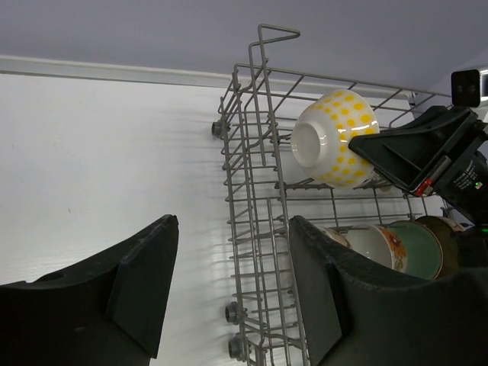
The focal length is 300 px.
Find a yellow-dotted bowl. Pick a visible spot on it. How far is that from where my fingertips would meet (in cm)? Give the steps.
Where the fingertips would meet: at (234, 219), depth ~ 14.9 cm
Yellow-dotted bowl: at (341, 116), depth ~ 32.7 cm
Ahead = object depth - fingertip depth = 32.7 - 14.9 = 17.8 cm
Right of the fingertips ~ 11.0 cm
Down from the fingertips ~ -9.4 cm
Total distance = sqrt(ahead**2 + right**2 + down**2) = sqrt(17.8**2 + 11.0**2 + (-9.4)**2) = 22.9 cm
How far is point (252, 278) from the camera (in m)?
0.517
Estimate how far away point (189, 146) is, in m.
0.559
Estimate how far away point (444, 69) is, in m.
0.741
